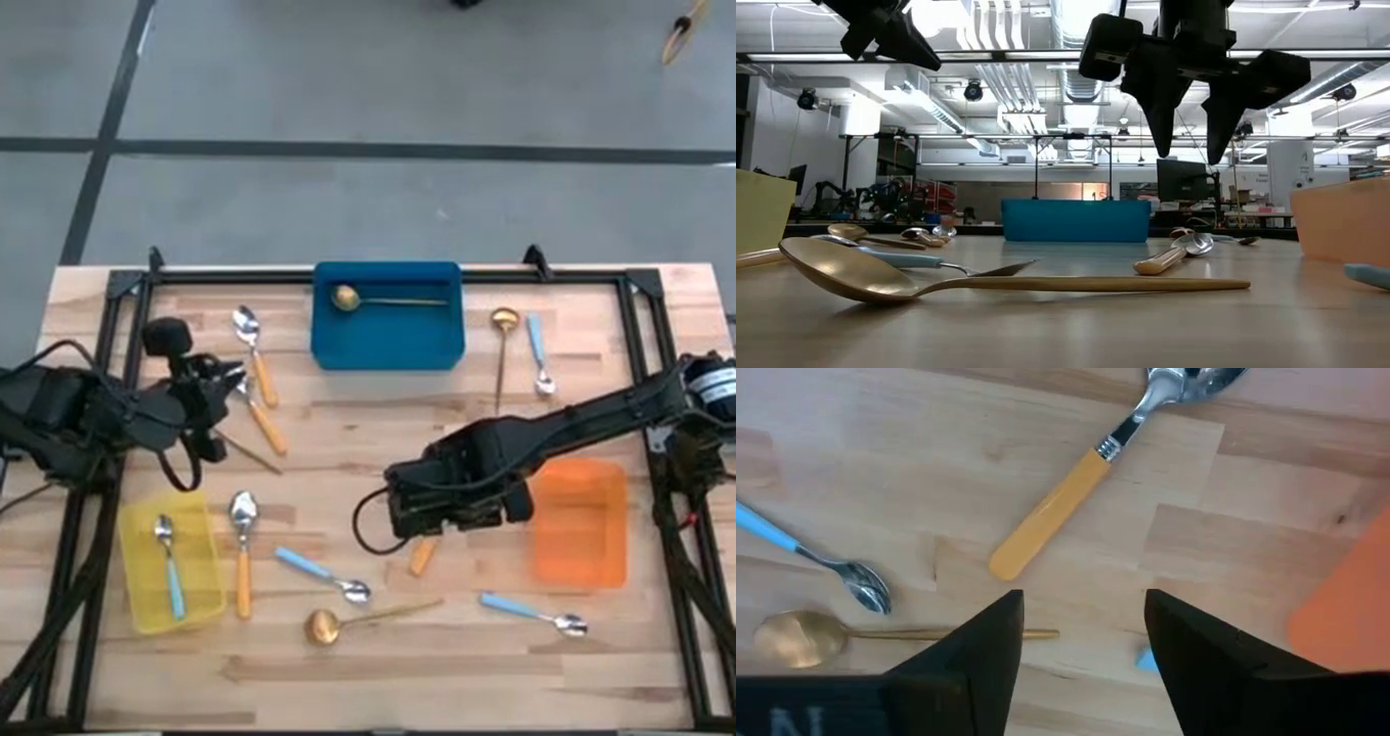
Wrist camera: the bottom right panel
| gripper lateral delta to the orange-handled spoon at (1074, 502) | left: 4 millimeters |
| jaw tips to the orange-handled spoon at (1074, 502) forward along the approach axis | 74 millimeters |
